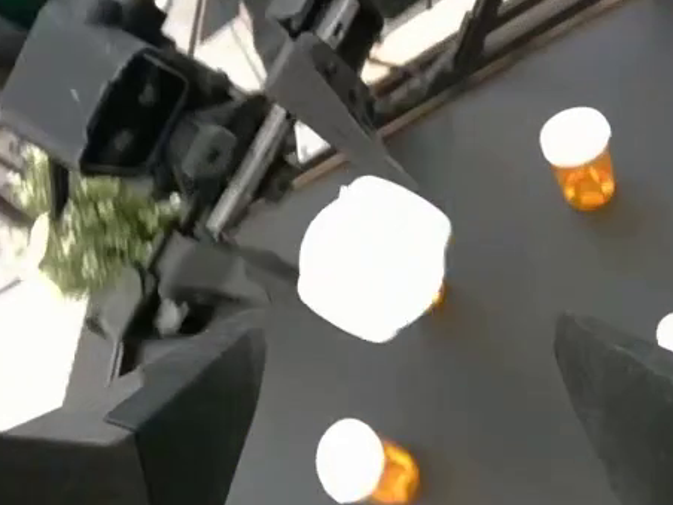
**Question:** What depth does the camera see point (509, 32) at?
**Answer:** 50.5 cm

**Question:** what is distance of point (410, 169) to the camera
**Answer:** 50.6 cm

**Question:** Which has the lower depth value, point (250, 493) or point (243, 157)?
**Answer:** point (243, 157)

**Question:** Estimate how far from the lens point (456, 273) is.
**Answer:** 40.9 cm

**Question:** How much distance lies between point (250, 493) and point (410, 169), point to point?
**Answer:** 34.2 cm

